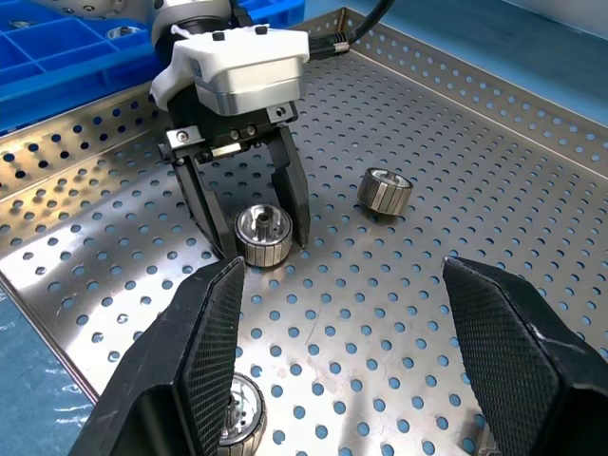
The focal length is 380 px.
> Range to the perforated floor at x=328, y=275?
approximately 23.8 centimeters
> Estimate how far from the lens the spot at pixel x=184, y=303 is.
approximately 7.5 centimeters
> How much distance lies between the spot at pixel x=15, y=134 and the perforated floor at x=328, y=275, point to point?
approximately 21.5 centimeters
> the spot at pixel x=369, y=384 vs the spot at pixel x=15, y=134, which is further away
the spot at pixel x=15, y=134
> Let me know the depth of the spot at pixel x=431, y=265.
approximately 25.4 centimeters
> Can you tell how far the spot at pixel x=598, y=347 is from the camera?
approximately 23.2 centimeters
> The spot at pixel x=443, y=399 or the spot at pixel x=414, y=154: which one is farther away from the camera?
the spot at pixel x=414, y=154
